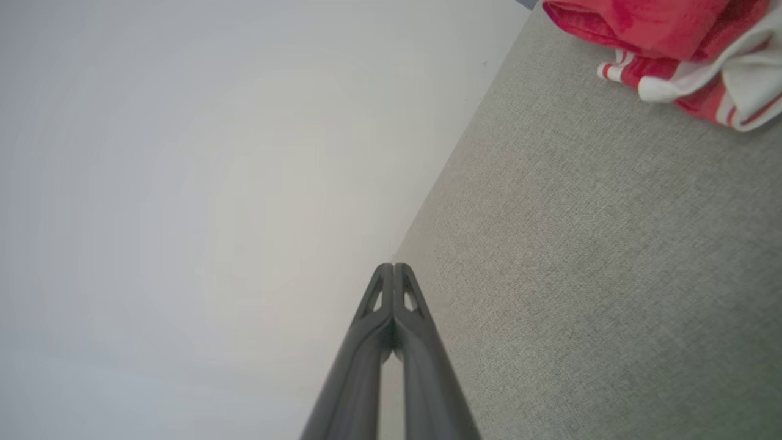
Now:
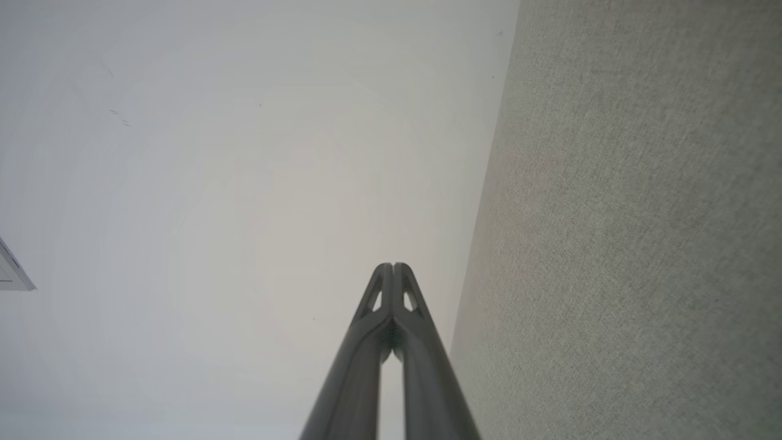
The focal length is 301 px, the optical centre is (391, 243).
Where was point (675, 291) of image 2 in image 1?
[560, 322]
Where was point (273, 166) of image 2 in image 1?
[221, 96]
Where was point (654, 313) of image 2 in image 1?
[540, 335]
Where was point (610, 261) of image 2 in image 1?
[519, 287]
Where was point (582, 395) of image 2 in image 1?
[464, 392]
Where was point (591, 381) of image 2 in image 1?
[474, 381]
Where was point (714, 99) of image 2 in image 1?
[633, 187]
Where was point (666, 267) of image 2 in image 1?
[559, 302]
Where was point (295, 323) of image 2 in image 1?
[193, 272]
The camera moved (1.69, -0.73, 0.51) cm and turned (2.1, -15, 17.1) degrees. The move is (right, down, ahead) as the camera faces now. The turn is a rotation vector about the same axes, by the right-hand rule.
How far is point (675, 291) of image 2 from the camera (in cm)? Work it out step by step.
In image 1: (560, 322)
Lens distortion: too large to triangulate
Depth ≈ 12.5 cm
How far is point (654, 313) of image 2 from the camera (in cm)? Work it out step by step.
In image 1: (540, 335)
Lens distortion: too large to triangulate
Depth ≈ 13.4 cm
